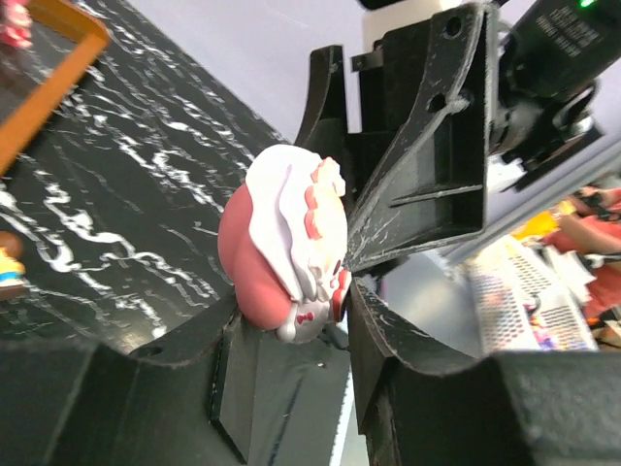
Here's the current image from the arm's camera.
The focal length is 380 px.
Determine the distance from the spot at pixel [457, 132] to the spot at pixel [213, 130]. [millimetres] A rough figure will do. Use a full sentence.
The direct distance between the spot at pixel [457, 132] and the spot at pixel [213, 130] works out to 452 mm.

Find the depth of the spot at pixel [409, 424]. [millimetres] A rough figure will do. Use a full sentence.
From the lens, the spot at pixel [409, 424] is about 62 mm away.

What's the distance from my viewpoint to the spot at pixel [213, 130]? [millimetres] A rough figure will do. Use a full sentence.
Measured from the camera, the spot at pixel [213, 130] is 558 mm away.

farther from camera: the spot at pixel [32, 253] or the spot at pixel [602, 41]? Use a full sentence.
In terms of distance to the camera, between the spot at pixel [32, 253] and the spot at pixel [602, 41] the larger belongs to the spot at pixel [32, 253].

